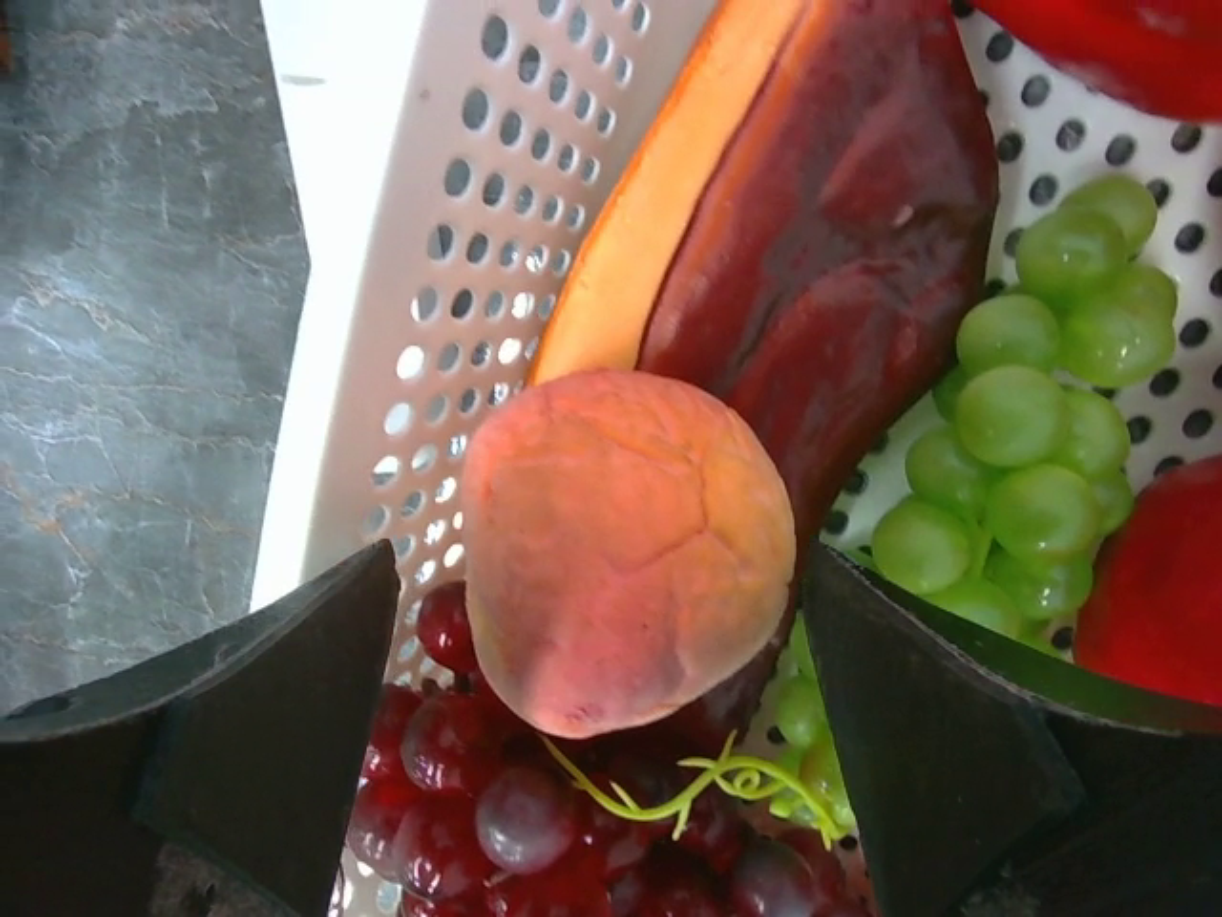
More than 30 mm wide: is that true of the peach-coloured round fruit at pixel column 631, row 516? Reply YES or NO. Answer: YES
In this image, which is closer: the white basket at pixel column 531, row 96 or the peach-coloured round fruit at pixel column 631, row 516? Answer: peach-coloured round fruit
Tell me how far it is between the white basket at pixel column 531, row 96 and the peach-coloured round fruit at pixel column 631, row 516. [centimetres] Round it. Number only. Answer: 8
